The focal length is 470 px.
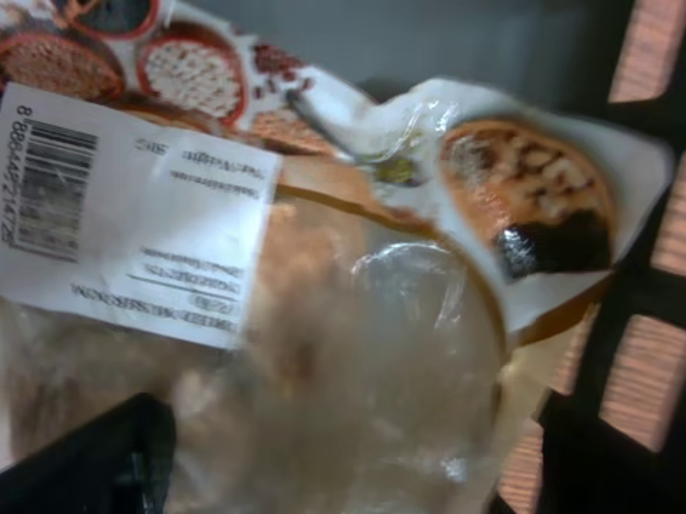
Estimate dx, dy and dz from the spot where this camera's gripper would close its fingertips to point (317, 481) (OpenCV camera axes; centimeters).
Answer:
(-0.7, 1.2, 0.0)

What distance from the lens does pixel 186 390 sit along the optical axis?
0.308 ft

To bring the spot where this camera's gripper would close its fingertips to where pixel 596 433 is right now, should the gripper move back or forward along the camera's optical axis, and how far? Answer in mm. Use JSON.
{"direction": "back", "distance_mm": 19}

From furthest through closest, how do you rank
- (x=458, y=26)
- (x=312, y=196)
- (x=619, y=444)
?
(x=458, y=26) > (x=312, y=196) > (x=619, y=444)

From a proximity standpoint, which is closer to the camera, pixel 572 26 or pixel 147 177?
pixel 147 177

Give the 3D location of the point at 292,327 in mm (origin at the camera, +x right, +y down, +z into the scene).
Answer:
(-10, 14, 93)

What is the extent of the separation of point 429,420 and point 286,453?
0.030m

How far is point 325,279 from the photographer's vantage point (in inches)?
3.65

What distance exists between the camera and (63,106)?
0.280 ft

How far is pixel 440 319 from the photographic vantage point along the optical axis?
9.4 cm

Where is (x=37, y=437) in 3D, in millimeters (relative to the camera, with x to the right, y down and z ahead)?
(-61, 36, 94)

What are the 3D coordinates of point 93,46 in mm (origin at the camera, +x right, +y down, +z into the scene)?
(-47, -40, 89)

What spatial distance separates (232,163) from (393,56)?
5.2 centimetres

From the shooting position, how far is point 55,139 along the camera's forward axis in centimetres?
8.6

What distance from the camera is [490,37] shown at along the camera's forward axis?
0.116 meters

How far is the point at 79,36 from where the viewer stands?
0.088m

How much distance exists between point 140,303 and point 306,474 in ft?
0.157

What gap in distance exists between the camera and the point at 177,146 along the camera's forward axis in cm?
8.7

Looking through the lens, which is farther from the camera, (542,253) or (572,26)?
(572,26)

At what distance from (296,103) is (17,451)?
90 mm

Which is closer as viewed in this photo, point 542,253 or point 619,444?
point 619,444

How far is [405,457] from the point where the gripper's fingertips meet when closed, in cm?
1.4

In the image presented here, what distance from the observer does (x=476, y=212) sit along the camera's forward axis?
9.3 cm

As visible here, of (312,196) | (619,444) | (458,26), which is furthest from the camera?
(458,26)

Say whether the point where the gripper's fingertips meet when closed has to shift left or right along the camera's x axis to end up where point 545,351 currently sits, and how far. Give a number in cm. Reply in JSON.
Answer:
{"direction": "right", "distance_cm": 4.2}

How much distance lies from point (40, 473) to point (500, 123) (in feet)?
0.307
